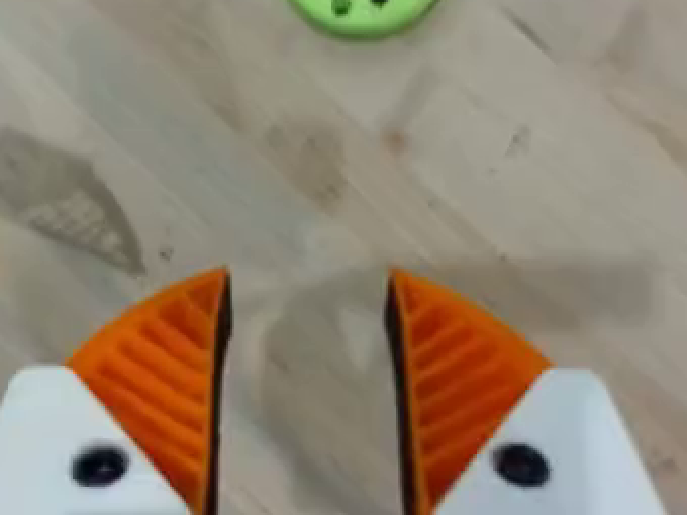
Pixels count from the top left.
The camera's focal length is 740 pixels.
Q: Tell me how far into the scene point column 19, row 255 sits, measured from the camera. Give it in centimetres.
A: 38.9
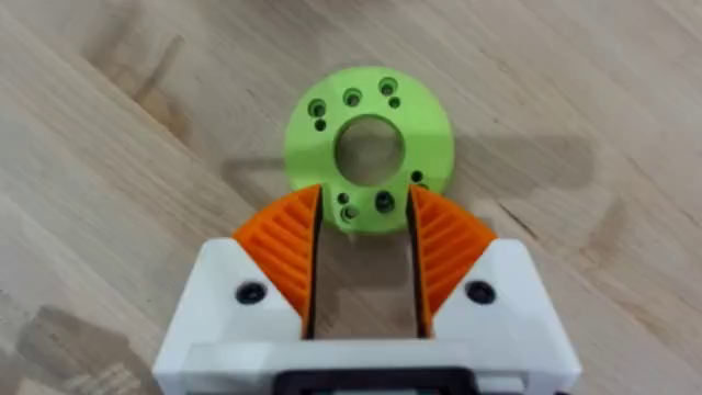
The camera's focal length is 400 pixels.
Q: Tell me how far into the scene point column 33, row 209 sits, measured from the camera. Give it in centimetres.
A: 23.5
